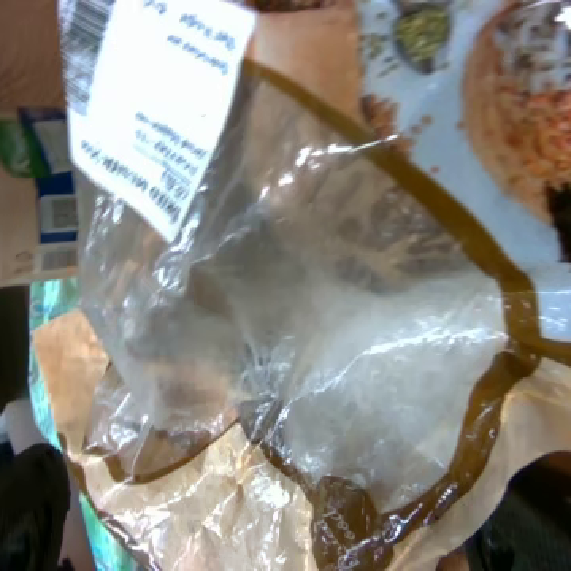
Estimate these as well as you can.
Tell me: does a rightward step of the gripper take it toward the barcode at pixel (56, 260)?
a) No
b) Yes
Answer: a
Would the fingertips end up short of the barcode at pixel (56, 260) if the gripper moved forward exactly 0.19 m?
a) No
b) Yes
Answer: a
